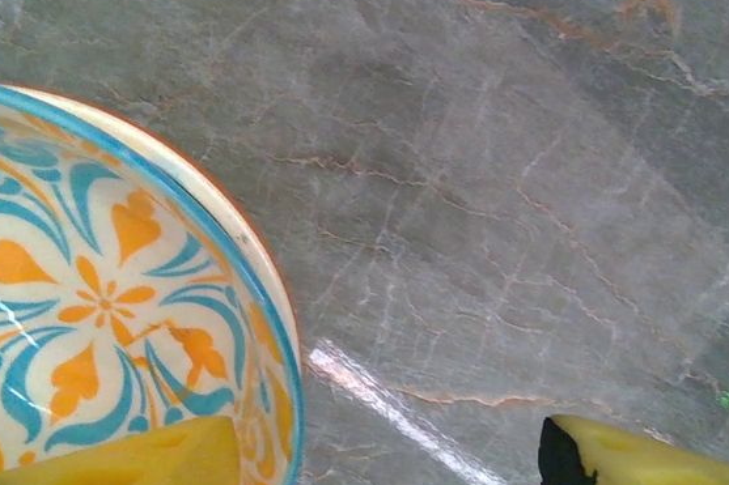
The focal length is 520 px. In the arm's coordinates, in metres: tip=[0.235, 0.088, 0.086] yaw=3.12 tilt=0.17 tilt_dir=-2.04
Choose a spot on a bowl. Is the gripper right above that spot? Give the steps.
Bowl: pixel (126, 305)
Spot straight below the gripper: (365, 288)
Gap right in the picture ≈ -0.066 m
Gap up in the picture ≈ 0.008 m (measured parallel to the ground, though from here the point appears below the landing spot)
Picture right, in the arm's axes = (cos(yaw), sin(yaw)) = (cos(3.12), sin(3.12)) = (-1.000, 0.022)
Picture up, in the arm's axes = (-sin(yaw), cos(yaw)) = (-0.022, -1.000)
Move = gap right × picture right + gap up × picture up = -0.066 × (-1.000, 0.022) + 0.008 × (-0.022, -1.000) = (0.066, -0.009) m
New position = tip + move = (0.235, 0.088) + (0.066, -0.009) = (0.301, 0.079) m
Distance to move = √(0.066² + (-0.009)²) = 0.067 m
Lined up (within 0.02 m)? 0.067 ≥ 0.02, so no
